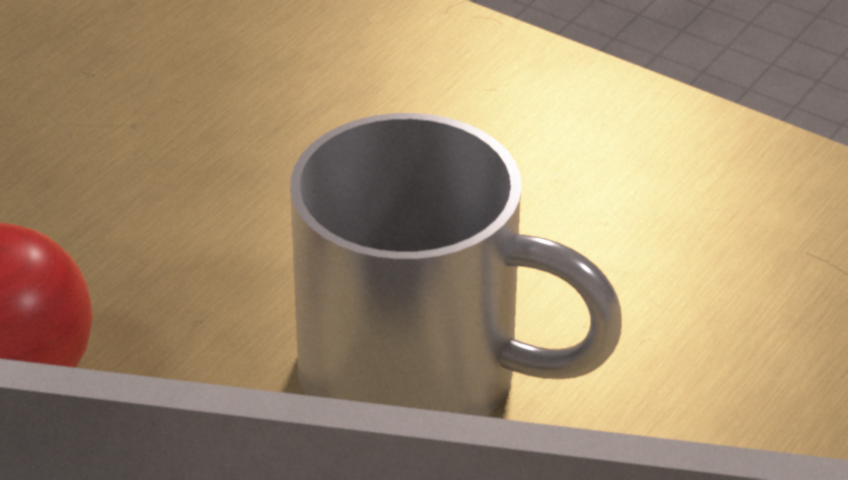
Pixel column 354, row 248 — depth in centimeters? Digits only. 65.7
Pixel column 791, row 25 — depth in centimeters? Digits only. 219.3
The mug located at column 430, row 298 — depth in centimeters? Digits only. 66.5
Pixel column 403, row 255 — depth in centimeters? Digits only. 65.5
Pixel column 301, row 236 — depth in centimeters? Digits only. 67.3
Pixel column 825, row 286 — depth in centimeters? Digits only. 76.1
Pixel column 787, row 140 or pixel column 717, row 459, farther from camera? pixel column 787, row 140
